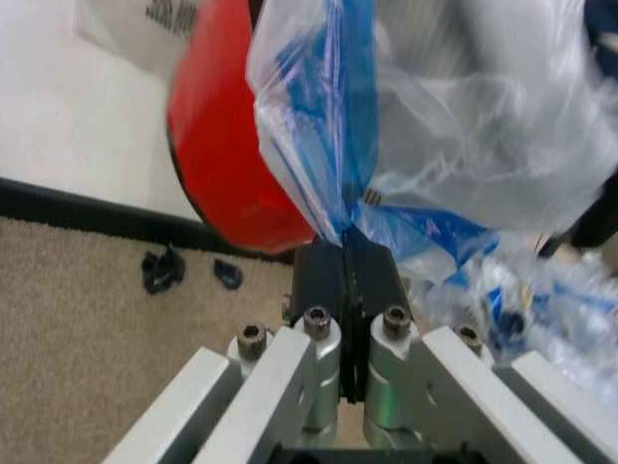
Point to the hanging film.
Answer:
(320, 105)

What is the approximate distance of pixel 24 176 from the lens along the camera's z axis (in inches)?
17.17

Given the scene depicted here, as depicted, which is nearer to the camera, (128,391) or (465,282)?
(128,391)

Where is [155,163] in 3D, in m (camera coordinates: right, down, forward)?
(-0.231, -0.077, 0.486)

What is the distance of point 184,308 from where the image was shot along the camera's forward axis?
1.736ft

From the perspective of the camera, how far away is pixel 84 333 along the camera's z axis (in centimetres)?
43.0

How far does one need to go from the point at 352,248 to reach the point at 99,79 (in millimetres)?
418

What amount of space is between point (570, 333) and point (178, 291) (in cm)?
92.5

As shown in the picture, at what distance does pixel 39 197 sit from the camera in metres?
0.454

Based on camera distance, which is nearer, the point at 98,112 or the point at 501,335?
the point at 98,112

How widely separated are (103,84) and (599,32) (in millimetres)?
1161

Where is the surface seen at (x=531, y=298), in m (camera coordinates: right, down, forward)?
(0.657, 0.146, 0.943)

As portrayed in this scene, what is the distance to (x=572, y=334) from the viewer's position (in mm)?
798

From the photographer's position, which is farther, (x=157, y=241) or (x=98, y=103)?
(x=157, y=241)

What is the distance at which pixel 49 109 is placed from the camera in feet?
1.311

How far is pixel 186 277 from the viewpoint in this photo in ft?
1.845

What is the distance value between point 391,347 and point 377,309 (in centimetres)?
1.1

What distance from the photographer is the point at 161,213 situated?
0.540 m
